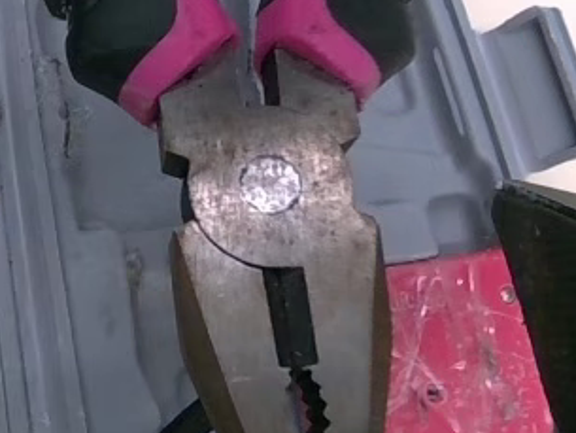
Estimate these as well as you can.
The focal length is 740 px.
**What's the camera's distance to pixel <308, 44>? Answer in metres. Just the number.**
0.093

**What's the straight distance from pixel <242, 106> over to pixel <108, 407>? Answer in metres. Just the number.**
0.093

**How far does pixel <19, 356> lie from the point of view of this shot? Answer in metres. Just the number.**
0.153

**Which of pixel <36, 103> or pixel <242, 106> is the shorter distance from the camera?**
pixel <242, 106>

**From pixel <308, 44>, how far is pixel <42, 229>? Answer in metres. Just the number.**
0.092

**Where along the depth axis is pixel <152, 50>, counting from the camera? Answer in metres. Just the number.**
0.089

